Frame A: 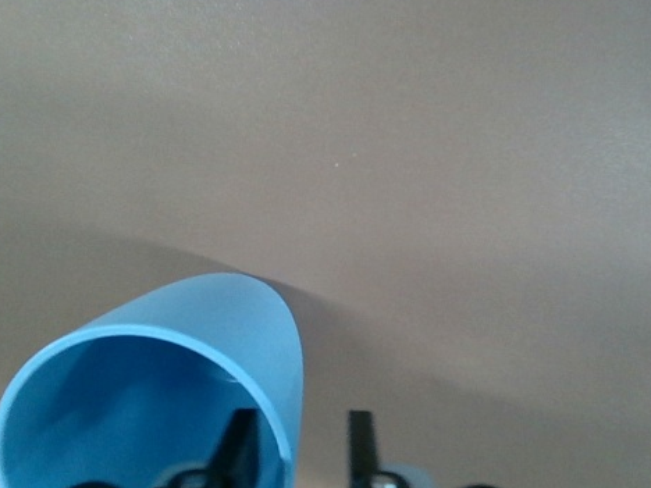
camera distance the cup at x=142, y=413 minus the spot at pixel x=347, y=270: -3 centimeters
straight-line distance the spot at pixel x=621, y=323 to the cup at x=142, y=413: 20 centimeters
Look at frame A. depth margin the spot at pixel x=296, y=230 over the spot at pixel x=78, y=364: 6 centimeters
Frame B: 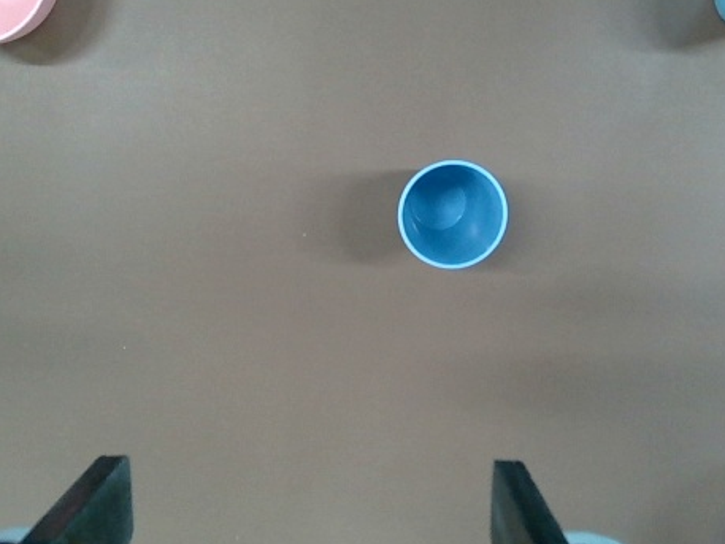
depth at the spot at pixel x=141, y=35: 52 centimeters
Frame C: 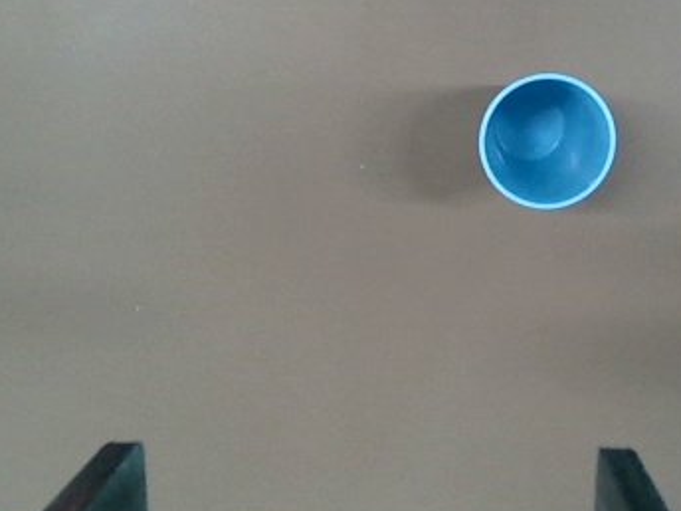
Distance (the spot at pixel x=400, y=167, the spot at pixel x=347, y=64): 8 centimeters
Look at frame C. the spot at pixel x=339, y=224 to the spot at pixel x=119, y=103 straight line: 18 centimeters
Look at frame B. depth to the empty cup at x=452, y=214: 54 centimeters
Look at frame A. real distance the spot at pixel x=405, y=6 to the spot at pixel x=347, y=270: 11 centimeters
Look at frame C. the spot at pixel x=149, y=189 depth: 58 centimeters
